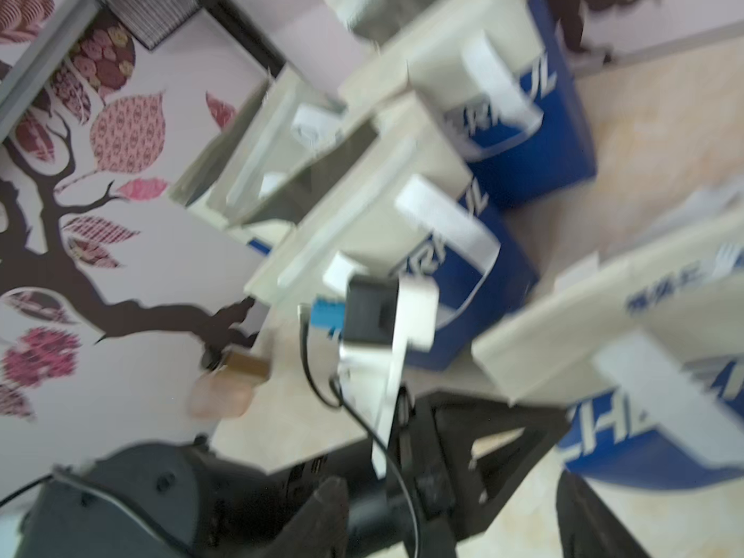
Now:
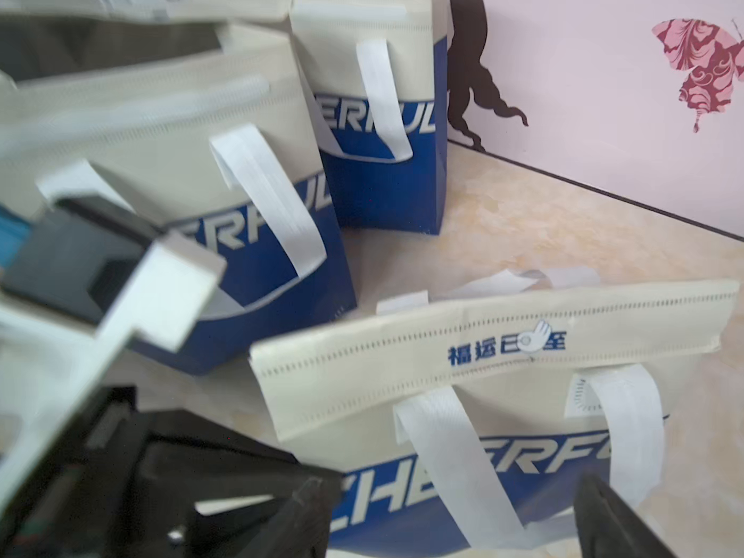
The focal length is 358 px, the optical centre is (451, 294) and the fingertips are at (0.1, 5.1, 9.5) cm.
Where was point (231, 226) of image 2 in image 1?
[427, 254]
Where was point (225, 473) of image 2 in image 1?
[484, 420]
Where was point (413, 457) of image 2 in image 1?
[622, 392]
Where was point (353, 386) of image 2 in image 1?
[552, 351]
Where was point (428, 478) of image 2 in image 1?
[642, 409]
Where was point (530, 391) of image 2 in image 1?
[736, 311]
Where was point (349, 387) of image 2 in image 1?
[549, 353]
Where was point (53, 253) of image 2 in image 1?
[357, 313]
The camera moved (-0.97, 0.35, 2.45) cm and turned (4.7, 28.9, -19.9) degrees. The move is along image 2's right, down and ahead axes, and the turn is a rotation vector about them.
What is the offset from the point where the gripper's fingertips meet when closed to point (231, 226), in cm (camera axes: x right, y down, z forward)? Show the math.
Match in image 1: (427, 254)
Lens distortion: small, but non-square pixels can throw off triangulation
Depth by eye: about 25.2 cm
Right of the camera: about -15.5 cm
Down from the camera: about -4.4 cm
From the fingertips = (right, down, depth) - fingertips = (-15.5, -4.4, 25.2) - (0.1, 5.1, 9.5) = (-15.6, -9.5, 15.7) cm
Between the fingers? no
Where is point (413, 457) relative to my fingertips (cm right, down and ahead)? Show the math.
Match in image 1: (622, 392)
Lens distortion: small, but non-square pixels can throw off triangulation
Depth by eye: about 17.1 cm
Right of the camera: about -1.8 cm
Down from the camera: about 7.3 cm
From the fingertips = (right, down, depth) - fingertips = (-1.8, 7.3, 17.1) - (0.1, 5.1, 9.5) = (-1.9, 2.2, 7.6) cm
Between the fingers? no
